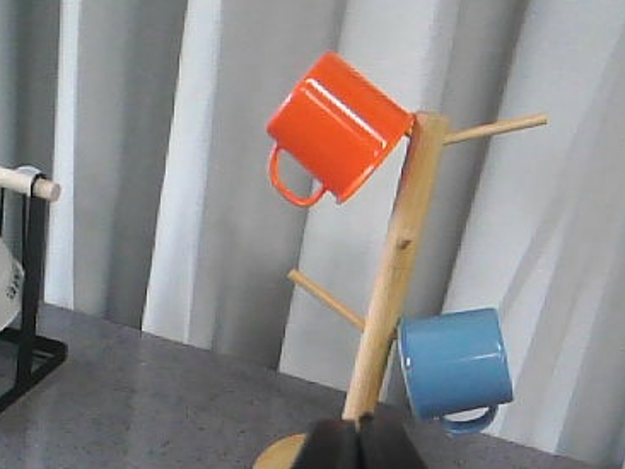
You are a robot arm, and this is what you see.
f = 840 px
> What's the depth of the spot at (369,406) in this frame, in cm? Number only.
59.6
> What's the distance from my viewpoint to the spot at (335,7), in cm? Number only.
68.5
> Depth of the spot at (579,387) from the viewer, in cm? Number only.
70.2
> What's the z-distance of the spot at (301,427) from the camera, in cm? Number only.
69.5
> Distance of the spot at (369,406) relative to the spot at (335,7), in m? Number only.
0.318
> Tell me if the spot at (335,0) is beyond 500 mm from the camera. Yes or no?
yes
